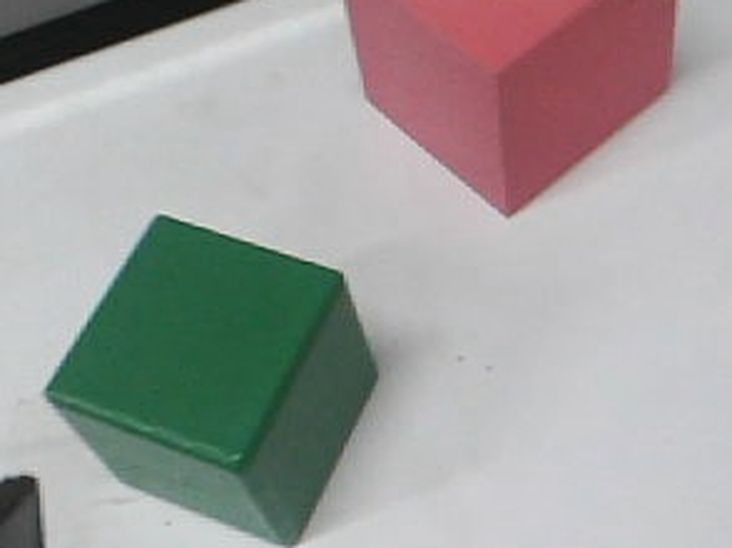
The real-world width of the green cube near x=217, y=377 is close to 0.065m.
